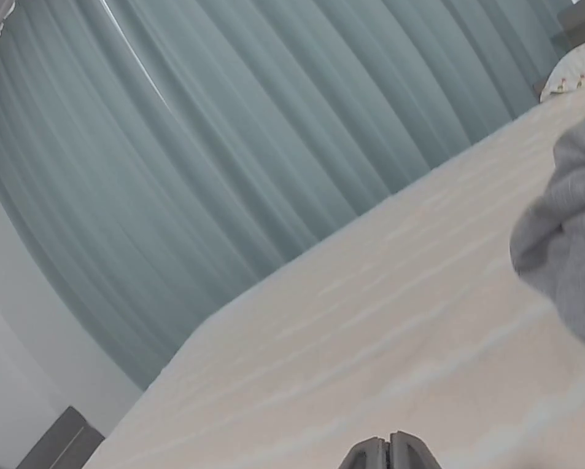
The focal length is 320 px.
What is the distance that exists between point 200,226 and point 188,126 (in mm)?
469

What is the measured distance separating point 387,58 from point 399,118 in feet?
0.79

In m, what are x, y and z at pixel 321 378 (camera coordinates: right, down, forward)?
(0.024, 0.141, 0.296)

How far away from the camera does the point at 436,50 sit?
42.06 inches

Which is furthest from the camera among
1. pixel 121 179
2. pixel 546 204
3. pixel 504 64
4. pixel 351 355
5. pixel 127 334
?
pixel 127 334

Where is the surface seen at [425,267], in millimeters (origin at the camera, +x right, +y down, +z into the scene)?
(155, 37, 348)

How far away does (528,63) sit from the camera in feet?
3.24

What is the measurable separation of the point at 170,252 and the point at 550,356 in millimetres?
1768

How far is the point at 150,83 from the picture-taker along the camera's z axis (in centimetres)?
145.7

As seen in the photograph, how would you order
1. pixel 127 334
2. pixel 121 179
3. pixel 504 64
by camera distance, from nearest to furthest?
pixel 504 64 < pixel 121 179 < pixel 127 334

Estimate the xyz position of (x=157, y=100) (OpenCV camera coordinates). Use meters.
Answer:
(-0.654, -0.627, 1.473)

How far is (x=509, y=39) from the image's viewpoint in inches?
38.84

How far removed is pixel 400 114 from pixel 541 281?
1.15m

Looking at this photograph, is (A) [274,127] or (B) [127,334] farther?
(B) [127,334]

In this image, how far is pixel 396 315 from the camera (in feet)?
0.99

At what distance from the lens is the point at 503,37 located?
990 mm

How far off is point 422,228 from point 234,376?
0.38 meters

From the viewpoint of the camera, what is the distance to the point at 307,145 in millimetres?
1324

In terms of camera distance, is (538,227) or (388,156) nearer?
(538,227)

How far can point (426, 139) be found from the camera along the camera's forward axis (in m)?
1.17

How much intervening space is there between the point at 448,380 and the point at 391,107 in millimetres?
1202

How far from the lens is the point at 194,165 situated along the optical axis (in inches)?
59.58

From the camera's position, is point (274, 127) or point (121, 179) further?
point (121, 179)
